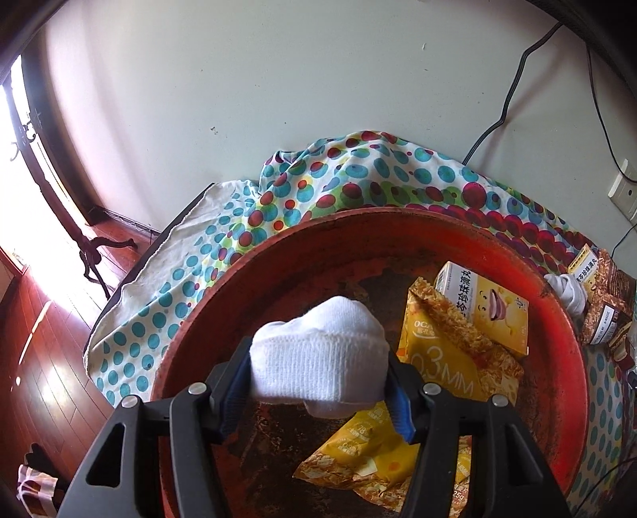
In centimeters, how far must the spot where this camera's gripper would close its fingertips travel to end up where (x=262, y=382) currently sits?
4.9

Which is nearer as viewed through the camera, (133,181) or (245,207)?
(245,207)

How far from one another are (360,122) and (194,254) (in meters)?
0.356

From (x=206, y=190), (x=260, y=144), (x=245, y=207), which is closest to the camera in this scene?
(x=260, y=144)

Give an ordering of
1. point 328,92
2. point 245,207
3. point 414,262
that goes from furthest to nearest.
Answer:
point 245,207
point 328,92
point 414,262

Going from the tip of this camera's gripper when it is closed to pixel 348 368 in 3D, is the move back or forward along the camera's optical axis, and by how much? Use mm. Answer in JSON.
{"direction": "back", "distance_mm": 50}

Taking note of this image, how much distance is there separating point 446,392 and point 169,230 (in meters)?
0.525

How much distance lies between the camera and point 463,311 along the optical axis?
14.4cm

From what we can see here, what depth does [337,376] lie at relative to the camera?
0.080m

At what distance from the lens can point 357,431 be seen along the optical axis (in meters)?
0.107

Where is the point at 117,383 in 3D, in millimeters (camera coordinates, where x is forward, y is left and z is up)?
(262, 310, -172)

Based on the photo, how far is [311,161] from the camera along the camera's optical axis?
29.6cm

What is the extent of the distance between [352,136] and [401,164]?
78mm

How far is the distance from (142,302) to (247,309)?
0.297 metres

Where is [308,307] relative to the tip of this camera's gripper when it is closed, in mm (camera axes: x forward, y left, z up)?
(50, 4, 10)

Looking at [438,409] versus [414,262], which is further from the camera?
[414,262]

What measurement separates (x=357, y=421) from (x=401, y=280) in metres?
0.121

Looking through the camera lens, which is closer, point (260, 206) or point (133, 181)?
point (260, 206)

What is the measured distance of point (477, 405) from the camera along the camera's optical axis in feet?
0.207

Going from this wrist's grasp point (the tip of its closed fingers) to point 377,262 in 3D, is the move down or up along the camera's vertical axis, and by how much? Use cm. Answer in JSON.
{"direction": "up", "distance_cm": 4.5}

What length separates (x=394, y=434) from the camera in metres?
0.101

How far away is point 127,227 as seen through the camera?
110.4 cm

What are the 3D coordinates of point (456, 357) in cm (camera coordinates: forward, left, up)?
(11.3, -7.9, -4.6)

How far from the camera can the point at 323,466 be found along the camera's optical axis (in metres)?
0.104

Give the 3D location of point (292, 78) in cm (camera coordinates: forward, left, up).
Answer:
(28.5, 3.4, 30.1)

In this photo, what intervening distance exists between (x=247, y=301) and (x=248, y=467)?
0.382ft

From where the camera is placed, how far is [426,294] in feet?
0.451
